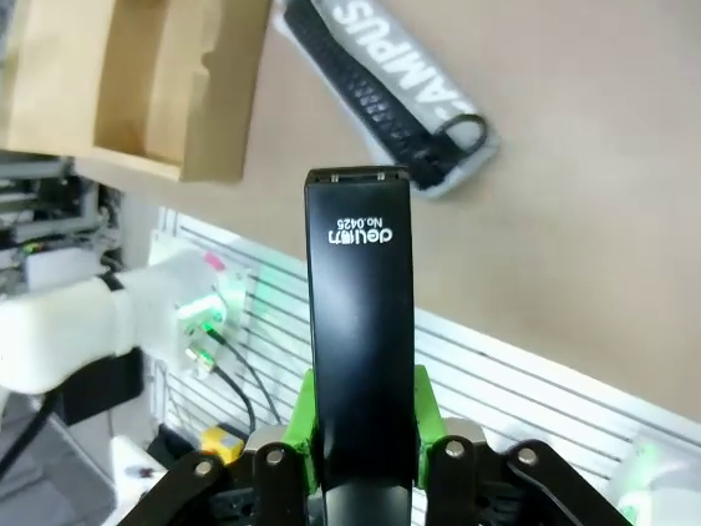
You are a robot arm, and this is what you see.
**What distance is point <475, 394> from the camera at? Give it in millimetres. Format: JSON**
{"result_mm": 533}

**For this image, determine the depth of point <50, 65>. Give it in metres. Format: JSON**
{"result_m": 0.462}

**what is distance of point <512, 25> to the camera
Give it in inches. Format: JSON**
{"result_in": 12.7}

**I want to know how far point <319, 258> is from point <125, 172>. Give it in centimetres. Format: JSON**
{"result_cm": 58.1}

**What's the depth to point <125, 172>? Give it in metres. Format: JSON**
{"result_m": 0.584}

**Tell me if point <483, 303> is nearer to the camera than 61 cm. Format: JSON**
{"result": true}

